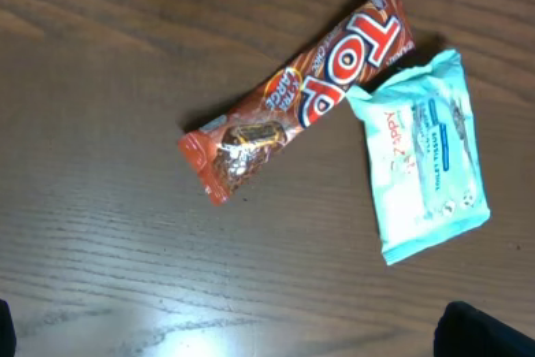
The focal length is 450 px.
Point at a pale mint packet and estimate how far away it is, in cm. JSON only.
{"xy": [415, 114], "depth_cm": 27.9}
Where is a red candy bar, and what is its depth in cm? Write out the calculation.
Location: (236, 142)
Edge pixels: (199, 173), (403, 12)
Span in the image = sqrt((403 - 199)^2 + (173 - 12)^2) = 260 px
Real span ≈ 16.8 cm
Depth = focal length * real span / span in the image = 450 * 16.8 / 260 = 29.1 cm
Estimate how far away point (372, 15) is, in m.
0.280
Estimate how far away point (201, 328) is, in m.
0.324
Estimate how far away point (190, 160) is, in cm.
28.9
